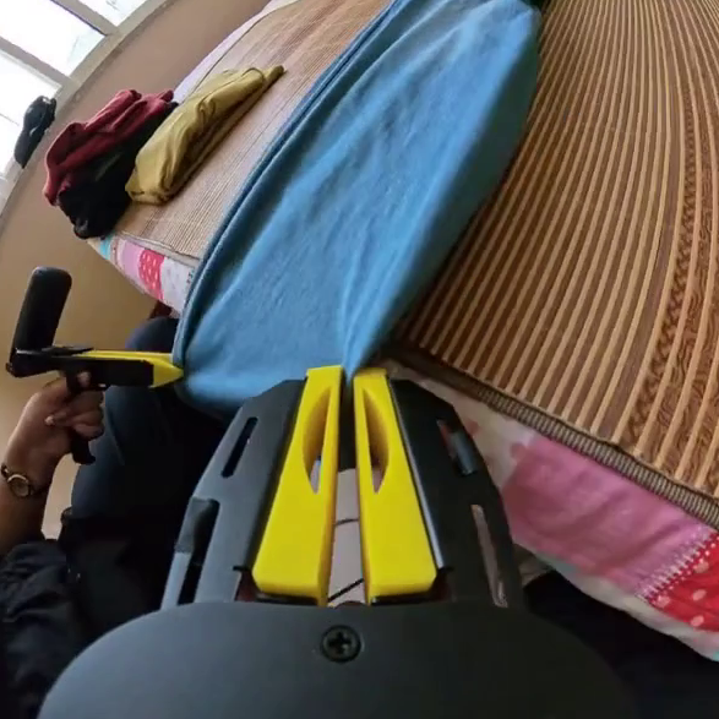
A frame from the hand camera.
- Between pixel x=249, y=162 and pixel x=132, y=571, which is further from where the shot was taken?
- Pixel x=249, y=162.
- How far does pixel x=124, y=573 lie from the point of view of this shot in cm?
- About 24.9 cm.
- What's the 3D distance pixel x=594, y=125 to pixel x=124, y=573 in cm?
- About 56.1 cm.
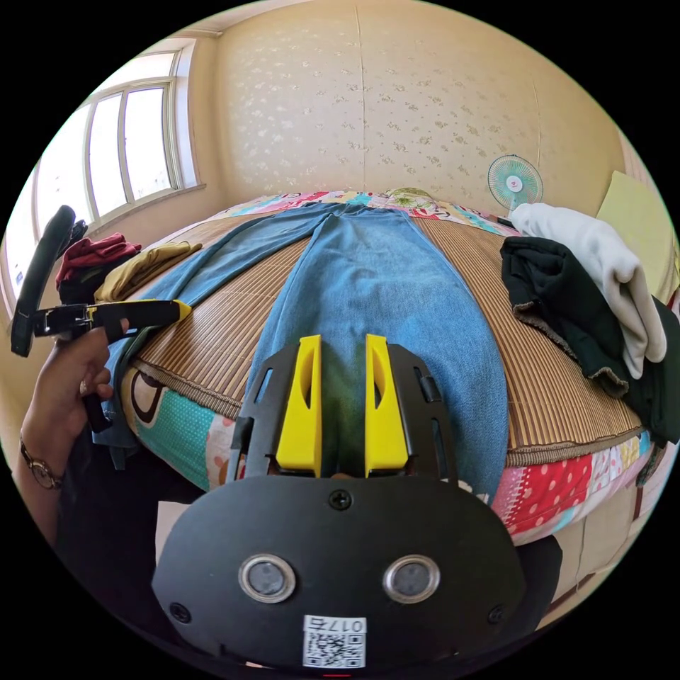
- Between pixel x=293, y=187 and pixel x=171, y=384, which is further from where the shot was taken?
- Pixel x=293, y=187.
- How far does pixel x=260, y=302 lie from the point of view of this shot in cm?
- About 21.1 cm.
- What's the 3D distance pixel x=293, y=187 to pixel x=244, y=312 in cm?
- About 152.8 cm.
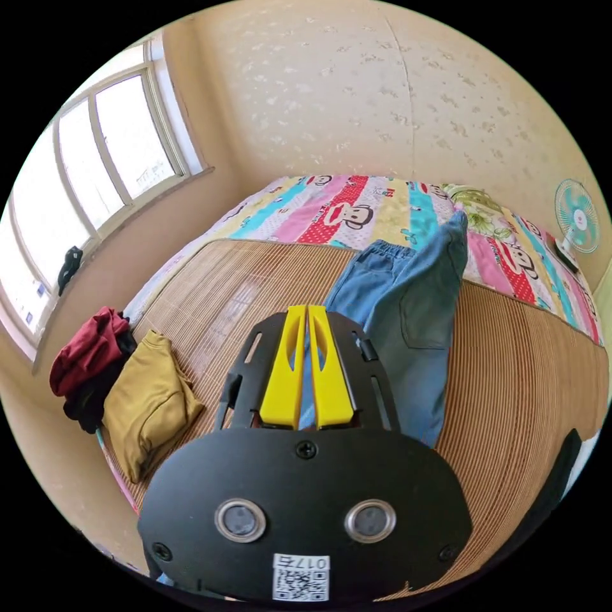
- Between pixel x=254, y=276 and pixel x=276, y=163, which is further from where the shot was taken?
- Pixel x=276, y=163.
- How far does pixel x=228, y=309 lie from the point of view of this shot in cm?
- About 39.2 cm.
- What's the 3D distance pixel x=276, y=163 to pixel x=228, y=309 in cm?
- About 113.1 cm.
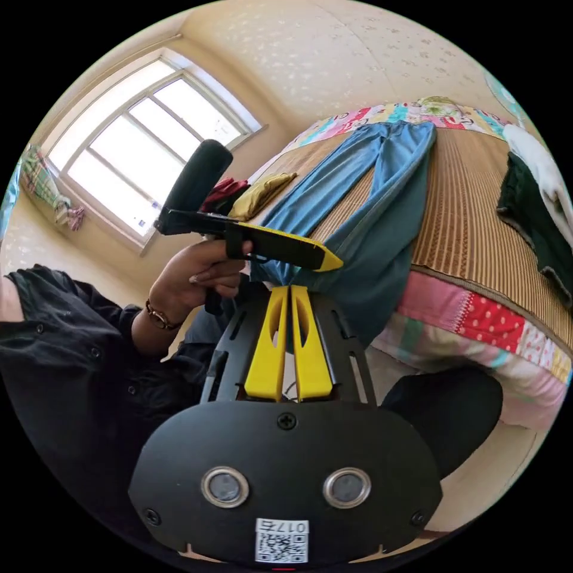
- Between pixel x=418, y=297 and pixel x=187, y=236, which is further from where the shot was taken?
- Pixel x=187, y=236.
- How far does pixel x=209, y=273 lie from the point of view of this shot in cm?
- About 16.8 cm.
- What's the 3D distance pixel x=350, y=163 to pixel x=187, y=236 in cm?
- About 140.0 cm.
